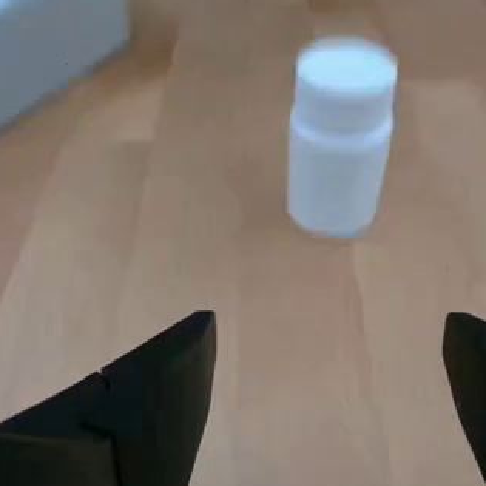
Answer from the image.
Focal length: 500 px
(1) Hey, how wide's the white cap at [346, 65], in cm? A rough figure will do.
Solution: 3 cm
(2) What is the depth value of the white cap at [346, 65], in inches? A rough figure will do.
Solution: 7 in
